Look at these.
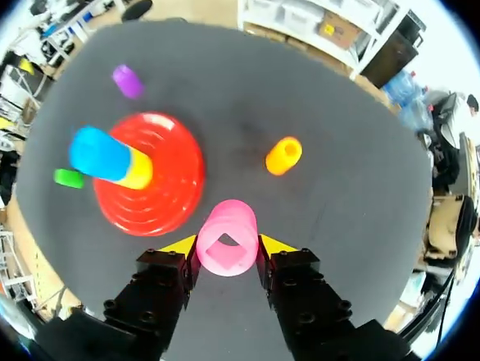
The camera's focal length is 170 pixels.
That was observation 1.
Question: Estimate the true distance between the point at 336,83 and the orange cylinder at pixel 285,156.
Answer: In the real scene, the point at 336,83 and the orange cylinder at pixel 285,156 are separated by 22.4 centimeters, point to point.

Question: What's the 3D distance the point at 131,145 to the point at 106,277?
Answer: The distance from the point at 131,145 to the point at 106,277 is 23.0 centimeters.

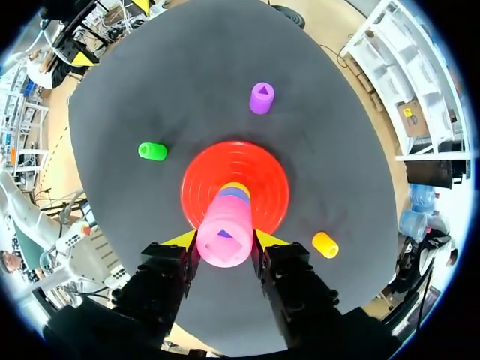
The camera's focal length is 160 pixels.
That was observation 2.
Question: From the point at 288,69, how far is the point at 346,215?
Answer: distance from the point at 288,69 to the point at 346,215 is roughly 29.8 centimeters

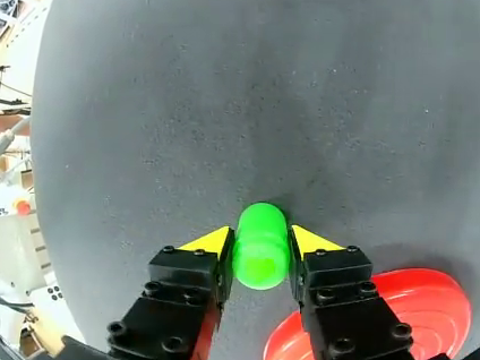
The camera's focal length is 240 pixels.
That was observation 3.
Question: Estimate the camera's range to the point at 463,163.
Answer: From the viewpoint of this photo, the point at 463,163 is 9.9 centimeters away.

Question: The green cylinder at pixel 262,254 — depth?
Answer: The range from the camera to the green cylinder at pixel 262,254 is 9.2 centimeters.

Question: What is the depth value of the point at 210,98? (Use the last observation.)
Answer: The point at 210,98 sits 13.4 centimeters from the camera.

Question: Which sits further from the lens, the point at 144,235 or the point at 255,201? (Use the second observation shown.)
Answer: Depth comparison of the point at 255,201 and the point at 144,235: the farther is the point at 144,235.

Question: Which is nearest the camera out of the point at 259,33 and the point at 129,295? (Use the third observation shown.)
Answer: Checking the point at 259,33 against the point at 129,295, the one with less depth is the point at 259,33.

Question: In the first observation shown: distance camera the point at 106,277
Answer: The photo places the point at 106,277 at a depth of 19.4 centimeters.

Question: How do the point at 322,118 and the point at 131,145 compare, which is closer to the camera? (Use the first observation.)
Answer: Of the point at 322,118 and the point at 131,145, the camera is closer to the point at 131,145.

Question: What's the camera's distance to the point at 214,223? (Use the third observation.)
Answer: The point at 214,223 sits 14.4 centimeters from the camera.

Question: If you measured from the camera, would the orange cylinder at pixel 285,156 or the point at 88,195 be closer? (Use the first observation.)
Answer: Out of the orange cylinder at pixel 285,156 and the point at 88,195, closest to the camera is the orange cylinder at pixel 285,156.

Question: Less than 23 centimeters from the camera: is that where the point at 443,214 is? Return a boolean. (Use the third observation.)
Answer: True

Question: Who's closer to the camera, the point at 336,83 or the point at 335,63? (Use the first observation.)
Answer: Checking the point at 336,83 against the point at 335,63, the one with less depth is the point at 336,83.

